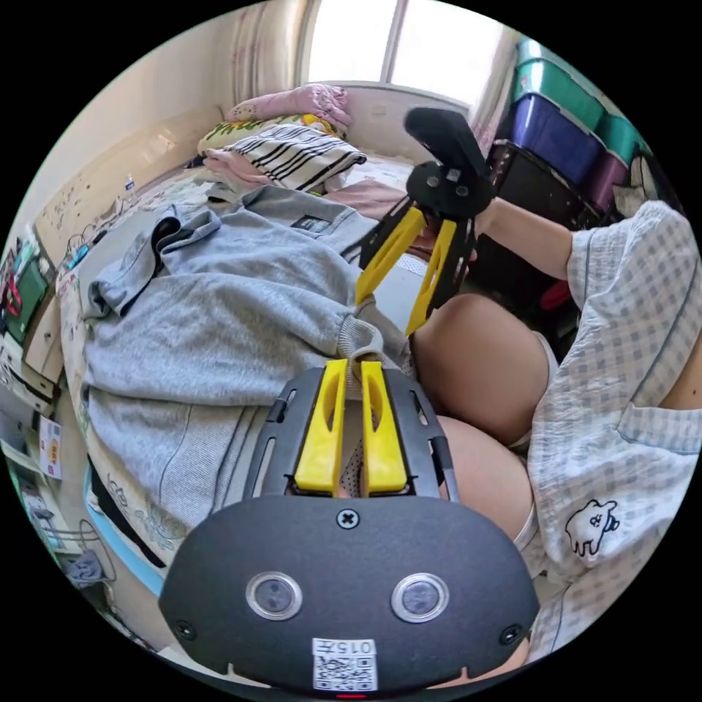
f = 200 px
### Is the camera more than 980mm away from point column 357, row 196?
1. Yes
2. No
2. No

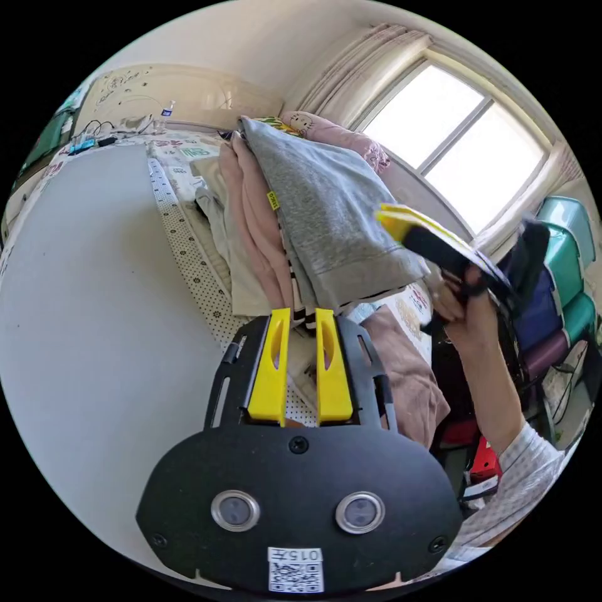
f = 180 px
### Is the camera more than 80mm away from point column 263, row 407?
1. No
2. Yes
1. No

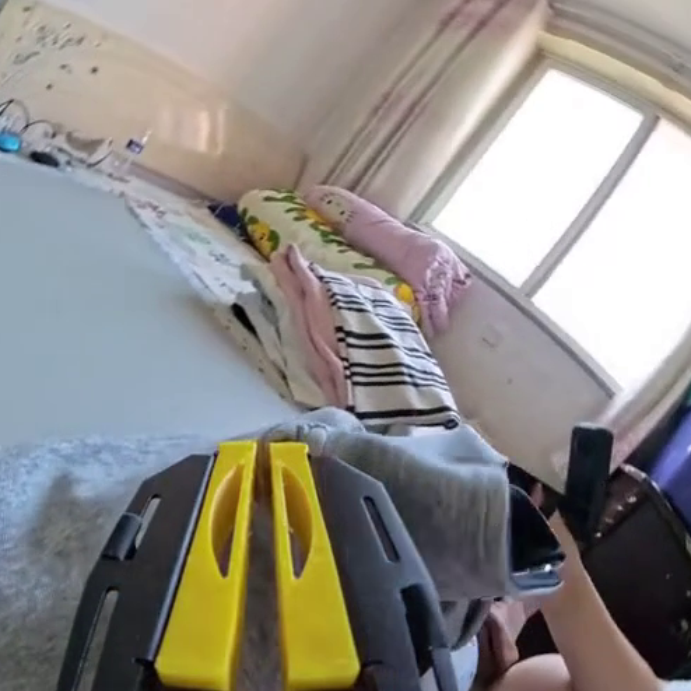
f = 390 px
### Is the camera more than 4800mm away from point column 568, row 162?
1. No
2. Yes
1. No

